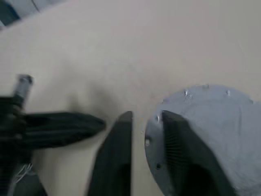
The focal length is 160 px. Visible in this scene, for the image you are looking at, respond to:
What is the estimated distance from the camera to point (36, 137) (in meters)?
0.136

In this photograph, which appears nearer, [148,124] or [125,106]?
[148,124]

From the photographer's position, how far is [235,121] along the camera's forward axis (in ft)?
0.293

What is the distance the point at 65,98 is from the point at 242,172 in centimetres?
19.6

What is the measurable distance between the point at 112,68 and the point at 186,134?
0.176 m

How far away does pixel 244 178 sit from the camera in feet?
0.259

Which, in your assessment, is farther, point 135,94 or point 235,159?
point 135,94

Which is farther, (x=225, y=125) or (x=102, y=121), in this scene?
(x=102, y=121)

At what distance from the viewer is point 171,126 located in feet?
0.260

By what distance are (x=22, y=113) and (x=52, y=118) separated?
0.027m

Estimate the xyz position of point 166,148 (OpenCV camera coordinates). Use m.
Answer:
(0.020, 0.026, 0.083)

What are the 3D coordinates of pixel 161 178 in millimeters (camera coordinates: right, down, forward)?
(18, 43, 86)

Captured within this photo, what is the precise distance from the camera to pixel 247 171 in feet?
0.266

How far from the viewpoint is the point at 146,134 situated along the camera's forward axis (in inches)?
3.99

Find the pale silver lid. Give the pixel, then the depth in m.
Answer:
(206,123), 0.095 m

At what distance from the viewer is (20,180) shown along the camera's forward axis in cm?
16.3

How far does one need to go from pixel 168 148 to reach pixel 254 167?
0.150 ft

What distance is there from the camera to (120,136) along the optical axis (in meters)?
0.070
